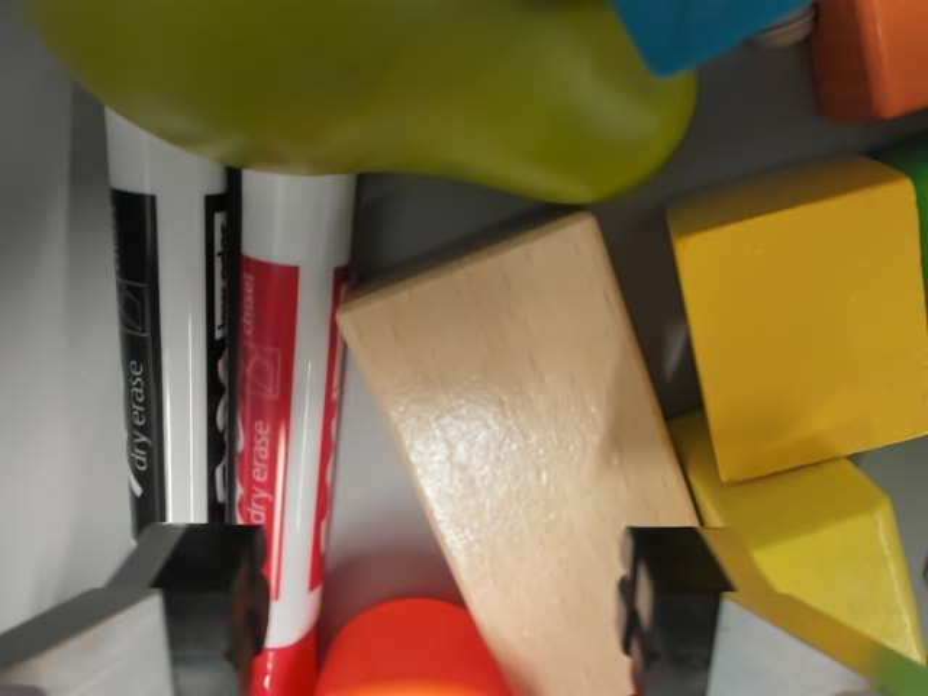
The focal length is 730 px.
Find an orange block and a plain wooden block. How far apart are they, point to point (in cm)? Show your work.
Orange block: pixel (870, 55), depth ≈ 10.8 cm
Plain wooden block: pixel (522, 450), depth ≈ 12.5 cm
Difference in the image plane ≈ 7.8 cm
Depth difference = 12.5 - 10.8 = 1.7 cm
Distance = √(difference in the image plane² + depth difference²) = √(7.8² + 1.7²) = 8.0 cm
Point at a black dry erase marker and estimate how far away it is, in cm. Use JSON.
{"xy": [171, 363], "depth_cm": 12.6}
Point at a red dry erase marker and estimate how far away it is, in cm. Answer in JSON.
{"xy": [290, 421], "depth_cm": 13.0}
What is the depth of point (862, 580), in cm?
10.8
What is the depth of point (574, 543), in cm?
13.0
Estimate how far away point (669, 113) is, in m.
0.10
